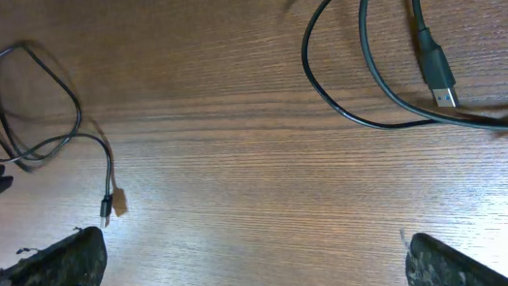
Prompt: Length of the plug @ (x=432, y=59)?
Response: 5 cm

